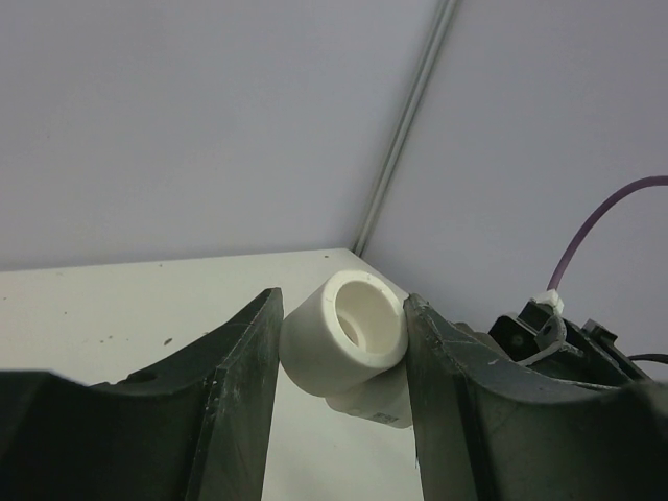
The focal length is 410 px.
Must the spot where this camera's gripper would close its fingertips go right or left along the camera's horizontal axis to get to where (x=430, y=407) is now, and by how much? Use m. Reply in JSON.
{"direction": "right", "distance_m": 0.021}

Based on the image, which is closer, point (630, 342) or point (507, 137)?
point (630, 342)

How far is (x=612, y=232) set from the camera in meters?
0.643

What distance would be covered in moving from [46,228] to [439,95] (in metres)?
0.741

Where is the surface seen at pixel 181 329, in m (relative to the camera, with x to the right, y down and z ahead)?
(-0.212, 0.105, 0.544)

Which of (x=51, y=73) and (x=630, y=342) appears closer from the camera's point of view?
(x=51, y=73)

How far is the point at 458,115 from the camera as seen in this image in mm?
823

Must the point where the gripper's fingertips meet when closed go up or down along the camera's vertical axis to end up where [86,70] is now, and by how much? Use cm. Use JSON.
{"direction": "up", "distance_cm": 23.7}

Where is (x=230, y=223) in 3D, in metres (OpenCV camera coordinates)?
(-0.199, -0.050, 0.744)

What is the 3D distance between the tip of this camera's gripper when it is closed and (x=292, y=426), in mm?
362

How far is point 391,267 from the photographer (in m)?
0.970

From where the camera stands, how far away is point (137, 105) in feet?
1.783

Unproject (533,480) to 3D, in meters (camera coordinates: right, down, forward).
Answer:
(0.025, 0.029, 0.052)

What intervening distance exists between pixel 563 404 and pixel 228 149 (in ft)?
2.237

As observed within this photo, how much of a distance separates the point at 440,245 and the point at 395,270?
13.8cm

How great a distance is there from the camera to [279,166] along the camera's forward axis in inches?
29.55

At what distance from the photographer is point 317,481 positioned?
0.407 m

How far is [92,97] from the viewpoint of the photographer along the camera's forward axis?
0.505 meters

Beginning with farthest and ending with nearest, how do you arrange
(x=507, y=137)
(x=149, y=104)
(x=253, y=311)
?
(x=507, y=137) > (x=149, y=104) > (x=253, y=311)

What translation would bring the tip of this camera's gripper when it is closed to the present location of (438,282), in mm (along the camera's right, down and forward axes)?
(213, 48, 728)

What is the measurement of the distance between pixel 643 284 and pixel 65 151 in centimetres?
84.2

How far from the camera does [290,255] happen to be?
2.822 ft

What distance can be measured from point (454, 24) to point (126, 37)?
62.2cm

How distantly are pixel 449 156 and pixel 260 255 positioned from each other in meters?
0.438

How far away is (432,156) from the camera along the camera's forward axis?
872mm

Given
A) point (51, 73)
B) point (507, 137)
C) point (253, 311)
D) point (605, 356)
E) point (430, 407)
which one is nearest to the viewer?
point (430, 407)
